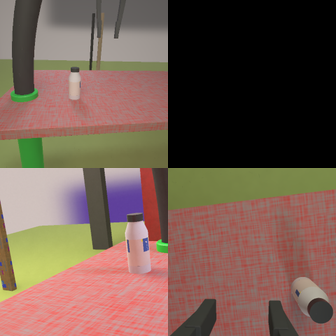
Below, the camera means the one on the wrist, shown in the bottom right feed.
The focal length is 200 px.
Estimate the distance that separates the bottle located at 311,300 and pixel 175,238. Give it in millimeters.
253 mm.

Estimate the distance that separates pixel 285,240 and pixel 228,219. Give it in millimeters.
106 mm.

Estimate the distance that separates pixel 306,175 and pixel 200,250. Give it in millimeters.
738 mm.

